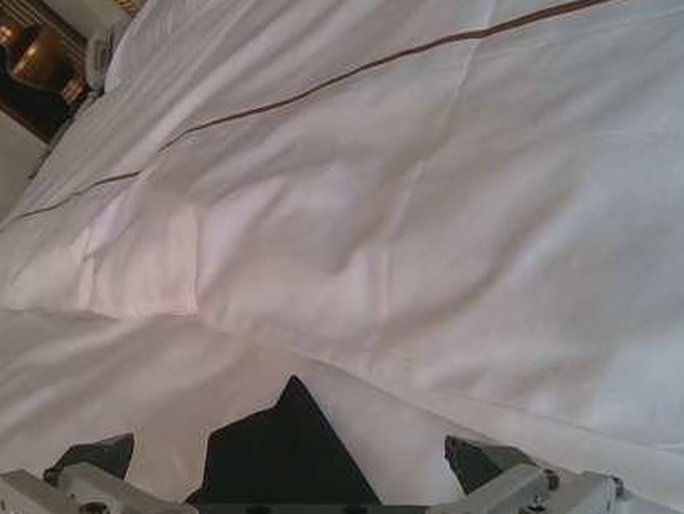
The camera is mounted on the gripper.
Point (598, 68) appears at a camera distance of 28.0 cm.
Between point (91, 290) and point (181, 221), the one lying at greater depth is point (91, 290).
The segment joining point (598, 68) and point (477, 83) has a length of 6.1 cm.
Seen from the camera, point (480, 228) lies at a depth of 28.2 cm.
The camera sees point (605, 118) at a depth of 26.4 cm.
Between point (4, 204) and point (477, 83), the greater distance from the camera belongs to point (4, 204).
